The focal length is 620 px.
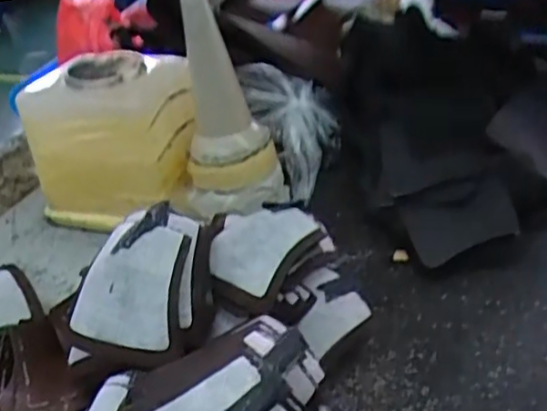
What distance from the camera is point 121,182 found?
50.9cm

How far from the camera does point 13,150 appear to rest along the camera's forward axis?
0.599m

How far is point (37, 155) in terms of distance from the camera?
52.7 cm

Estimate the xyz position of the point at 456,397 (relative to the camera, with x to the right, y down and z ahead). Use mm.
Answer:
(110, 115, 370)

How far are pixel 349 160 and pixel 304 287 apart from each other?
0.746ft

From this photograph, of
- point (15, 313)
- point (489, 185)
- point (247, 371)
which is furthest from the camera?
point (489, 185)

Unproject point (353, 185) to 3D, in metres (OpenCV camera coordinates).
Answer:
(0.071, -0.018, 0.550)

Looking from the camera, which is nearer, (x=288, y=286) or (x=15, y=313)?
(x=288, y=286)

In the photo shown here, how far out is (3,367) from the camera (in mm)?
408

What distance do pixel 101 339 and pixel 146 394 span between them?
5.2 cm

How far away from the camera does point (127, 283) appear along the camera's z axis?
0.338 metres

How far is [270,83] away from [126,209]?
188mm

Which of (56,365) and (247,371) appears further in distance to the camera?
(56,365)

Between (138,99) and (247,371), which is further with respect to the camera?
(138,99)

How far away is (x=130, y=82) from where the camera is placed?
0.500 m

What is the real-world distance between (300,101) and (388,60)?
9.1cm

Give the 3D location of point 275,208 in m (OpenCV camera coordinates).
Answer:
(0.001, 0.002, 0.393)

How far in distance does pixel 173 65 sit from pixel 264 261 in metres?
0.231

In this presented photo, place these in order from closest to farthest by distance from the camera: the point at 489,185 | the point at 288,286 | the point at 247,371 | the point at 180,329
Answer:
the point at 247,371 < the point at 180,329 < the point at 288,286 < the point at 489,185

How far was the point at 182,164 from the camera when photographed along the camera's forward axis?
52.1 centimetres

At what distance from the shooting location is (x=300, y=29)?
70.1 cm

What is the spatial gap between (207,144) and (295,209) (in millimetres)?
136

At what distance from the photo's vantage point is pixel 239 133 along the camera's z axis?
0.495 meters
